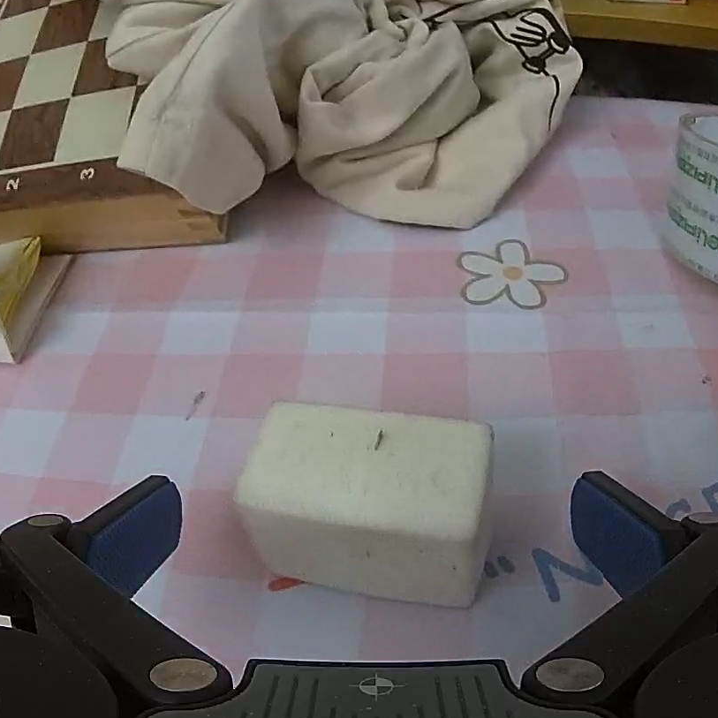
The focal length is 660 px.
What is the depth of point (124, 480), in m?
0.184
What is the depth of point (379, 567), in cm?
14.1
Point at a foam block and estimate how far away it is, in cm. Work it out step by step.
Location: (369, 500)
Edges: (235, 489), (490, 517)
Apparent span = √((490 - 235)² + (517 - 489)²) = 257 px
Physical span ≈ 5.4 cm
Depth = focal length × physical span / apparent span = 660 × 5.4 / 257 = 13.9 cm
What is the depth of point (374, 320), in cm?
22.6
